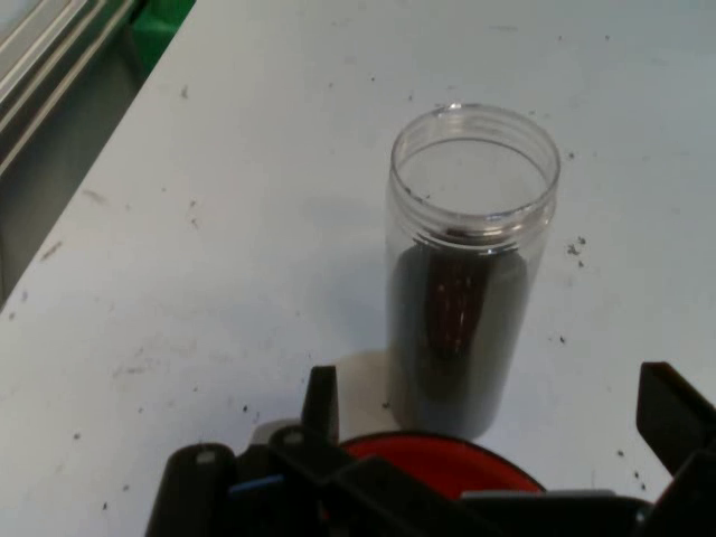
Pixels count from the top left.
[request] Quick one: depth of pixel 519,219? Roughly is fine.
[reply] 24 cm.
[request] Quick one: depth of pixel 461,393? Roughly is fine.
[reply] 33 cm.
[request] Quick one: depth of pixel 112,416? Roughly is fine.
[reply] 39 cm.
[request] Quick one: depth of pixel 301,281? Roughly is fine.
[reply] 45 cm.
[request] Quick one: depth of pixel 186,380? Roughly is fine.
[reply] 40 cm.
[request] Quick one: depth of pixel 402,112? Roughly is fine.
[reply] 56 cm.
